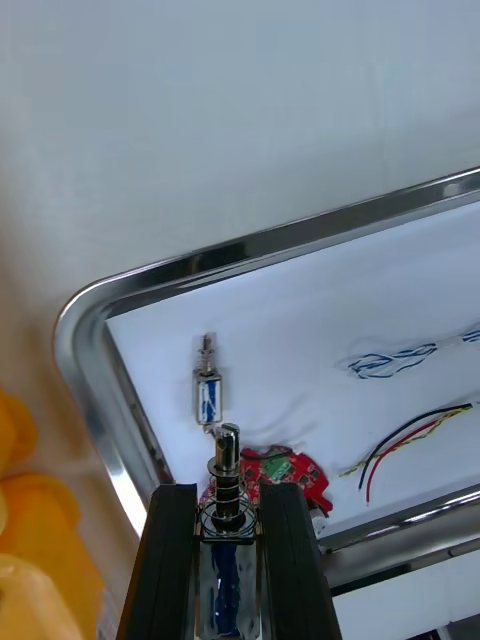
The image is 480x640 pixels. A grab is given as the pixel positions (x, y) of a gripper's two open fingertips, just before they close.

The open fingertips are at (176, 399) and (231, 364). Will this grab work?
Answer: Yes

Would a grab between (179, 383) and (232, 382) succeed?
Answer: Yes

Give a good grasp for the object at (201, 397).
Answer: [[174, 380], [236, 373]]

